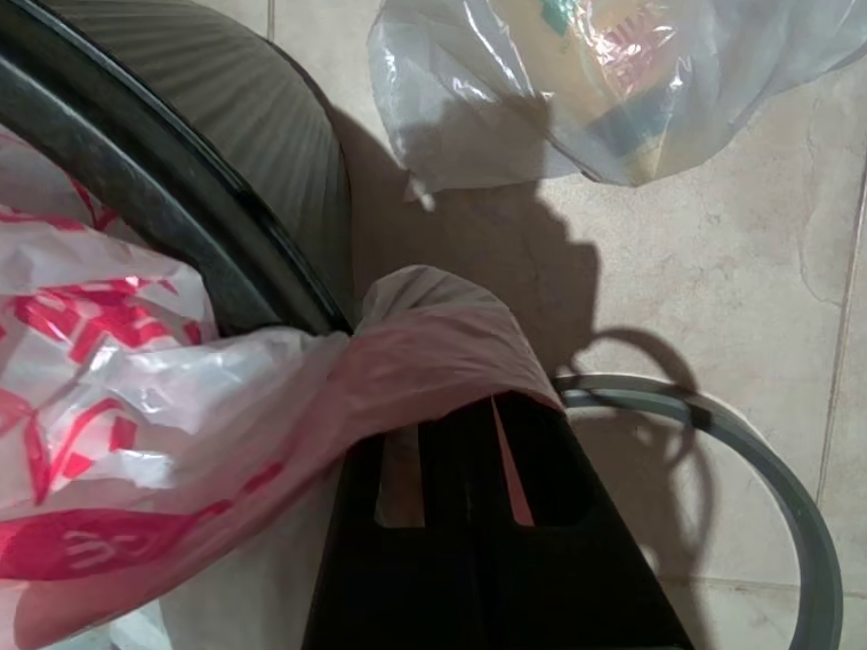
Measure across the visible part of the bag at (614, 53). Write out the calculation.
Real size ~ 21.2 cm
Edges: (369, 53), (864, 53)
Apparent size = 864 - 369 = 495 px
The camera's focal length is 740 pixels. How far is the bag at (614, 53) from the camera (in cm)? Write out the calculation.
Distance from the camera = focal length * real size / apparent size = 740 * 21.2 / 495 = 31.7 cm
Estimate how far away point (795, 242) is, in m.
0.371
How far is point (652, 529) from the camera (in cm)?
40.5
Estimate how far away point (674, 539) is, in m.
0.404
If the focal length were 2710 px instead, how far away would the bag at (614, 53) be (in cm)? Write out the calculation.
Distance from the camera = focal length * real size / apparent size = 2710 * 21.2 / 495 = 116.1 cm
